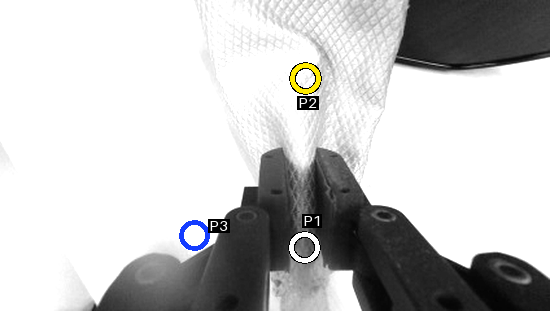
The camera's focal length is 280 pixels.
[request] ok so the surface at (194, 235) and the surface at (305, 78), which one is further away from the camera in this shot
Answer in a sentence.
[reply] The surface at (194, 235) is farther.
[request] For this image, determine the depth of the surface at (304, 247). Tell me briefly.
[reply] Approximately 9.2 cm.
